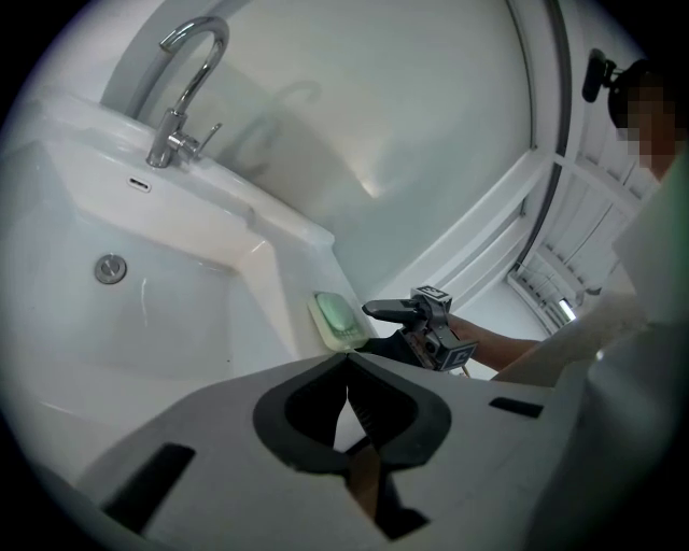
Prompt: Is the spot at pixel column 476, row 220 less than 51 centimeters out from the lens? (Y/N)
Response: N

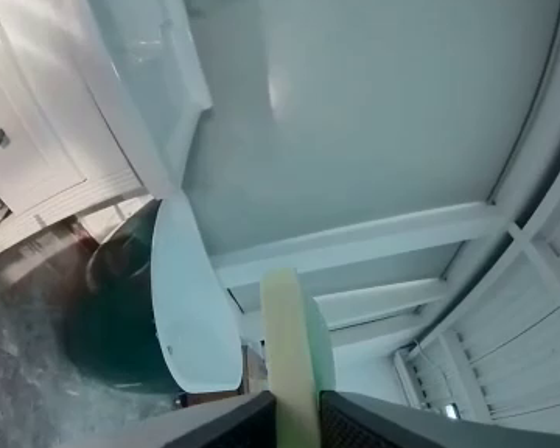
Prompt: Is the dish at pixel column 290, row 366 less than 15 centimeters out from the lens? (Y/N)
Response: Y

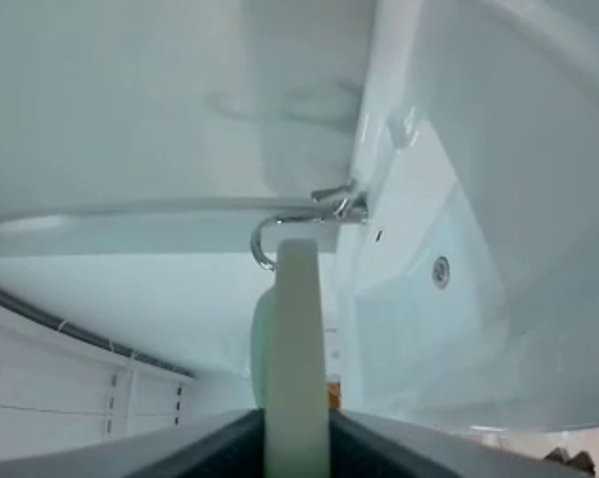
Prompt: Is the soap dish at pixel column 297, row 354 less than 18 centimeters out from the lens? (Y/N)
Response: Y

